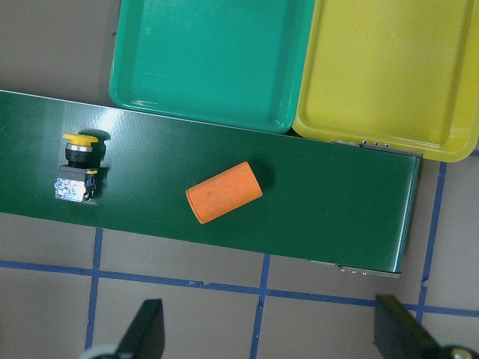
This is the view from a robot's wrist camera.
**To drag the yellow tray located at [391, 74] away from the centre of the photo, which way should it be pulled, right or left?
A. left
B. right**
B

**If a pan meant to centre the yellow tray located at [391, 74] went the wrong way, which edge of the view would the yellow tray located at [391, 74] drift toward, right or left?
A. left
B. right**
B

